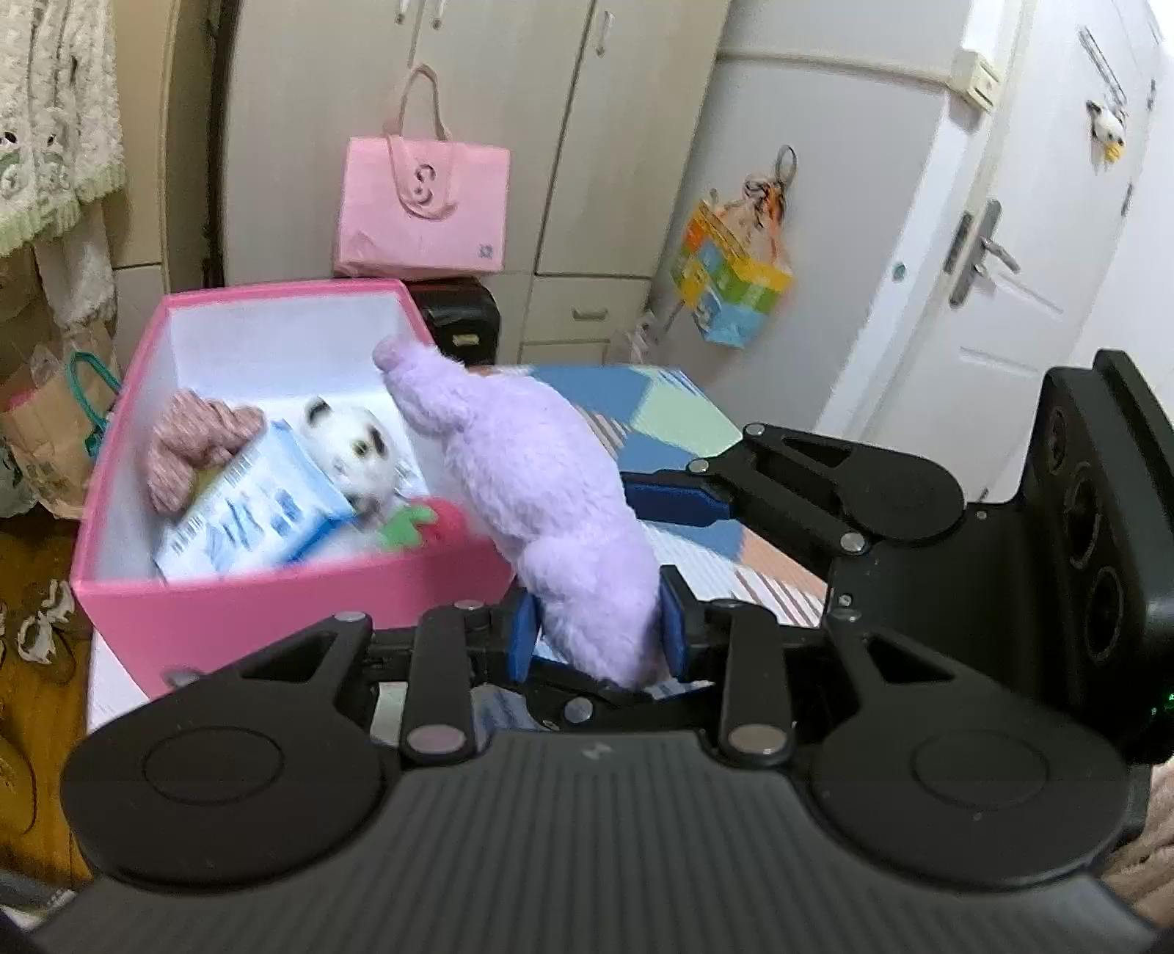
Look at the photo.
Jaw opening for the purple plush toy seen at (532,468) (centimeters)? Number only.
3.7
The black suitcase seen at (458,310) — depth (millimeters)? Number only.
973
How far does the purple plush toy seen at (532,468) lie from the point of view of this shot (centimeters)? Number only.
13.2
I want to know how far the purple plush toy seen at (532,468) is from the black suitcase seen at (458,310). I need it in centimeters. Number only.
91.3
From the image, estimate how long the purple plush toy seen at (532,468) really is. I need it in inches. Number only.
3.8
